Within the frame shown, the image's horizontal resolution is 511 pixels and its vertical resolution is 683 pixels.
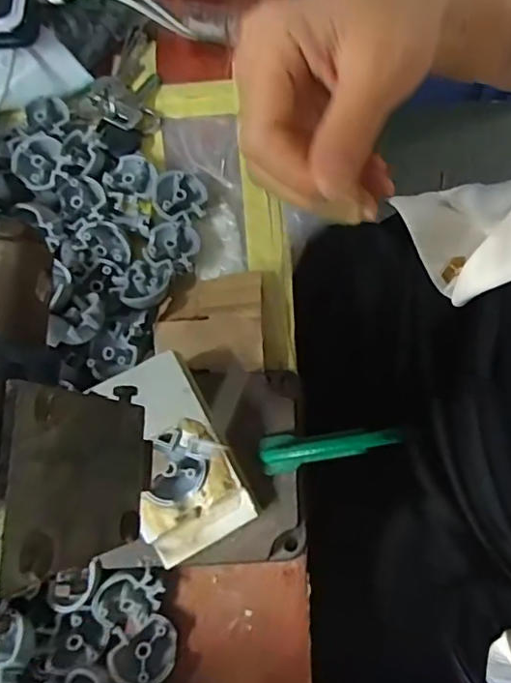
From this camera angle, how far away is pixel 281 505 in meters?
0.33

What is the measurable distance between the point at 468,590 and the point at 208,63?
44.9 cm

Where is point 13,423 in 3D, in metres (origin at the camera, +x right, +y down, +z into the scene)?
(-0.060, 0.020, 0.154)

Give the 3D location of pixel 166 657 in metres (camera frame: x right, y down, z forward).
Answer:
(-0.049, 0.183, 0.347)

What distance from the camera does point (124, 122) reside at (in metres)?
0.43

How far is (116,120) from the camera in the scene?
428mm

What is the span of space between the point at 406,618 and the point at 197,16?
50.5 cm

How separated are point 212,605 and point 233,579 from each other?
0.02 meters

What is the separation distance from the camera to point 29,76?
437 mm

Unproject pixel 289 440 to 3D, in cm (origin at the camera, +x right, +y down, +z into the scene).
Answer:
(2.2, 5.8, 33.4)

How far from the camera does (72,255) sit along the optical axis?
16.11 inches

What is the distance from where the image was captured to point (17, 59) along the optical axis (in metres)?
0.43

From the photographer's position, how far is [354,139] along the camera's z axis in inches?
7.64

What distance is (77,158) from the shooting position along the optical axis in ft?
1.37

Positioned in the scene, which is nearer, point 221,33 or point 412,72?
point 412,72

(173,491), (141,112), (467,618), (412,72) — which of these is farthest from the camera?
(141,112)

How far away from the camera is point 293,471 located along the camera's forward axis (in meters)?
0.34

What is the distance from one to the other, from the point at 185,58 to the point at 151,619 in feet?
1.33

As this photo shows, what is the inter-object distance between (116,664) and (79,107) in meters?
0.39

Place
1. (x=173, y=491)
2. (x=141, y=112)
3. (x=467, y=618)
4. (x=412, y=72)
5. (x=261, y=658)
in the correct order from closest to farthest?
(x=412, y=72), (x=173, y=491), (x=261, y=658), (x=467, y=618), (x=141, y=112)

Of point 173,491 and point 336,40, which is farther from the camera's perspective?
point 173,491

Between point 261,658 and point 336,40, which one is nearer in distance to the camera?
point 336,40

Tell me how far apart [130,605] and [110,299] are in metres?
0.19
